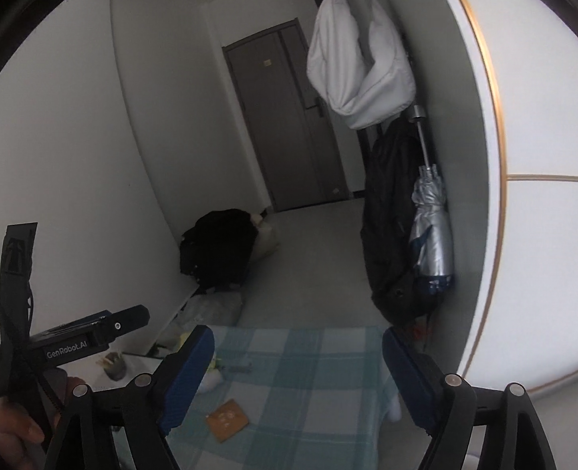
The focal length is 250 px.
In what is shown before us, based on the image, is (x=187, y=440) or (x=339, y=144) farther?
(x=339, y=144)

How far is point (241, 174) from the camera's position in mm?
2379

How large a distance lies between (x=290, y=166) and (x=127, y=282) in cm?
195.4

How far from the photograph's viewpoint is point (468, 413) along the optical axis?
4.4cm

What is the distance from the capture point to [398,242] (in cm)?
44.7

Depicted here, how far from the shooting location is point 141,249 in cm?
114.9

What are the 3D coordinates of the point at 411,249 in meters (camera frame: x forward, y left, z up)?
(0.393, -0.213, -0.021)

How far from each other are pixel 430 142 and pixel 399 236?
0.193 metres

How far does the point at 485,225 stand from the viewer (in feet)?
0.742

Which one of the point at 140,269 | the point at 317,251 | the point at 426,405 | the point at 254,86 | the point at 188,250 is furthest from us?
the point at 254,86

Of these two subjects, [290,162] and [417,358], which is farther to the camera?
[290,162]

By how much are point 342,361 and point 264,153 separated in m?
2.465

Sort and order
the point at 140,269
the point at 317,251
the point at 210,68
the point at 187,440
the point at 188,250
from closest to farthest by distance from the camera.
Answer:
1. the point at 187,440
2. the point at 140,269
3. the point at 188,250
4. the point at 317,251
5. the point at 210,68

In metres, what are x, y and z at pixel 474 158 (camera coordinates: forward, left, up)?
(0.223, -0.216, 0.099)

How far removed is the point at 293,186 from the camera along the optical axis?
2.624 meters

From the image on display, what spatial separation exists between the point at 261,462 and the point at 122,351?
3.422 feet

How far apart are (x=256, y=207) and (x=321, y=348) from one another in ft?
7.456

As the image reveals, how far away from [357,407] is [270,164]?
2.533 meters

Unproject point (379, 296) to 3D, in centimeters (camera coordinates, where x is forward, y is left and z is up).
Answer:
(52.1, -20.4, -13.6)

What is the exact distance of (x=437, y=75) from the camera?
0.251 m

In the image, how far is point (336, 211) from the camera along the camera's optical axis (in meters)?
2.258

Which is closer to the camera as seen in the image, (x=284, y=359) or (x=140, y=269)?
(x=284, y=359)

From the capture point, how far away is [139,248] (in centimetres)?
113.4
